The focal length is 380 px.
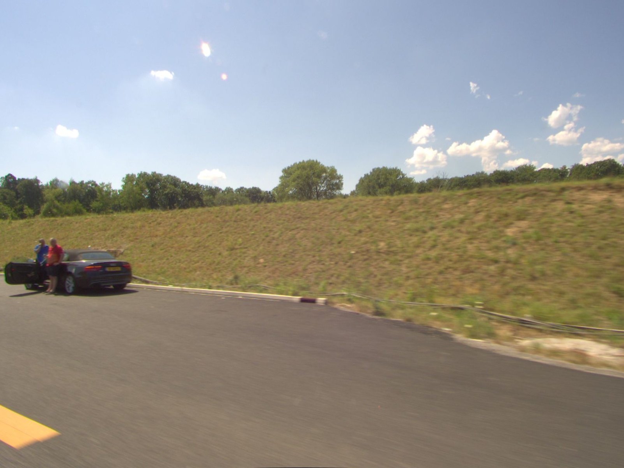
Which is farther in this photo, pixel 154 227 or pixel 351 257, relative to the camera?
pixel 154 227

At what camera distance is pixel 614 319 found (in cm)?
732

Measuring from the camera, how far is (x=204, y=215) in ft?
64.6

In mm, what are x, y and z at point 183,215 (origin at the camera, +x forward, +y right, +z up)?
(20701, -7010, 959)

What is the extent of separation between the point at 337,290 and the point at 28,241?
24.9 metres

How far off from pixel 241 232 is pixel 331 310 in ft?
28.1

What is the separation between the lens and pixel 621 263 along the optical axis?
28.3 ft

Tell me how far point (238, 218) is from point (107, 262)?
6.88m

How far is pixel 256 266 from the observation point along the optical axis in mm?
13825

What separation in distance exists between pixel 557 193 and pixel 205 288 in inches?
444

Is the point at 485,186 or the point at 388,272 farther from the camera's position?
the point at 485,186

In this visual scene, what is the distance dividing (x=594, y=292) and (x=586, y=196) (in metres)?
4.23

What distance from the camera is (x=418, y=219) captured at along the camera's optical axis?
1298 centimetres

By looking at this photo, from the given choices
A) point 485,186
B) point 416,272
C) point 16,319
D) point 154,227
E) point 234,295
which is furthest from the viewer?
point 154,227

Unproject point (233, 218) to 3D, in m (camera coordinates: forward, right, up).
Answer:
(18.07, -3.72, 0.72)

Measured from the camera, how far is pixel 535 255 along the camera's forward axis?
31.7 feet

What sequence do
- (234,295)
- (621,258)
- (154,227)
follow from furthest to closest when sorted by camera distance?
1. (154,227)
2. (234,295)
3. (621,258)

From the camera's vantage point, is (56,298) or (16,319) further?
(56,298)

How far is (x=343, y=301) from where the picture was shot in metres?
10.2

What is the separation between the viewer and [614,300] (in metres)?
7.73

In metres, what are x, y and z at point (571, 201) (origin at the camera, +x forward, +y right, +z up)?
(11.08, 7.33, 0.87)

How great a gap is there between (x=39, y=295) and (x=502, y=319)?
12999mm

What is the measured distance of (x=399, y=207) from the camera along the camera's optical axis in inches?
556
